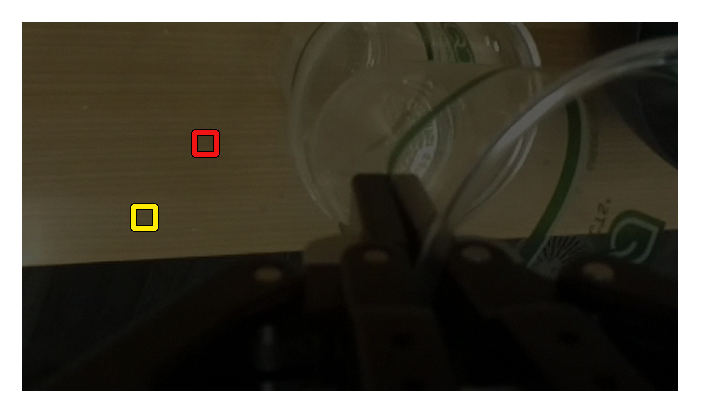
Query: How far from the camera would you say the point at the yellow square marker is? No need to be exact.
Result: Around 35 centimetres
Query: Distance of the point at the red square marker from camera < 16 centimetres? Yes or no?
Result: No
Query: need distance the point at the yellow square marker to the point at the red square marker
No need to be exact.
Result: Around 5 centimetres
